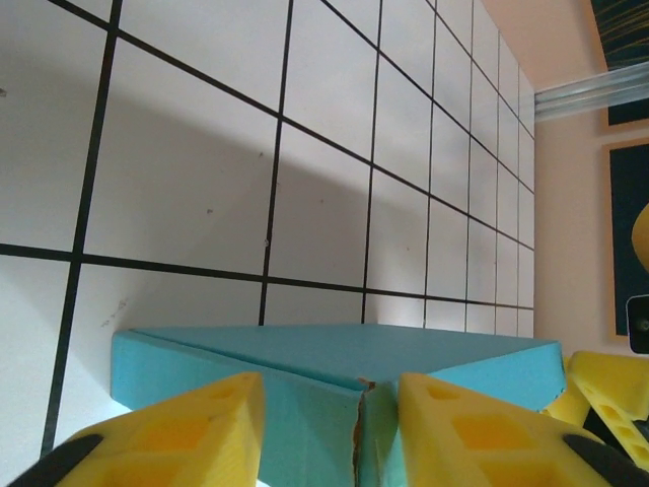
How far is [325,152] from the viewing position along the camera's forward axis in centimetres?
27.8

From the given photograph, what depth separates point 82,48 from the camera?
16.4 centimetres

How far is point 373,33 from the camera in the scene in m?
0.330

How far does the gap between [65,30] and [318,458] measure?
0.183 m

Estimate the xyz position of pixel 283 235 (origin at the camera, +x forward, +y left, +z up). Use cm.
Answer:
(24.6, 2.4, 0.6)

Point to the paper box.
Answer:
(335,355)

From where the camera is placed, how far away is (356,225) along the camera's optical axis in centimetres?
30.3

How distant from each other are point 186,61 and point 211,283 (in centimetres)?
11.3

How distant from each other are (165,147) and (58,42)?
56 millimetres

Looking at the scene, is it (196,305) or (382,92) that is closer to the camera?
(196,305)

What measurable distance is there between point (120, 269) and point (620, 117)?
0.806 metres

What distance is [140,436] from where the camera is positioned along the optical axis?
6.5cm

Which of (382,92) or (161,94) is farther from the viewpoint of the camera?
(382,92)

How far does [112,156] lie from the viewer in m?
0.172

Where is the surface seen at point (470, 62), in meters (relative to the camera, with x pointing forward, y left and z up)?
(0.492, -0.182, 0.226)

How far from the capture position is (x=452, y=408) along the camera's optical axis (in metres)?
0.072

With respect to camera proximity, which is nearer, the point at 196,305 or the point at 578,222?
the point at 196,305

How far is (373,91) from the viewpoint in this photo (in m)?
0.327
